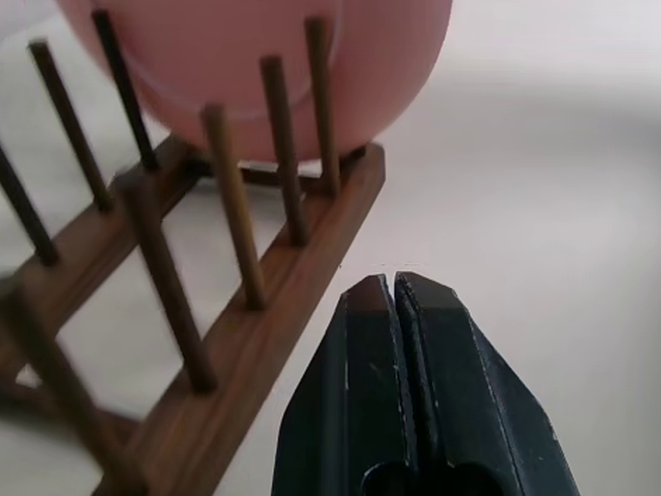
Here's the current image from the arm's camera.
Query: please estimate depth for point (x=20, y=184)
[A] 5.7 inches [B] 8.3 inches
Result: B
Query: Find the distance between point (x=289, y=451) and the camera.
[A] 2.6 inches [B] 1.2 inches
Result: A
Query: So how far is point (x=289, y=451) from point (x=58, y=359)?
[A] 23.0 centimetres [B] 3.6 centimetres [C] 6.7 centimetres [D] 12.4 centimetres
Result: C
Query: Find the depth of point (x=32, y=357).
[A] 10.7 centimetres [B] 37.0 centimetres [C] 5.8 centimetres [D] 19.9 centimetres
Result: A
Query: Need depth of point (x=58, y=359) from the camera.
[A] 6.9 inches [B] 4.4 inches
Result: B
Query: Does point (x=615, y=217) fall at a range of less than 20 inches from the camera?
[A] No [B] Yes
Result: B
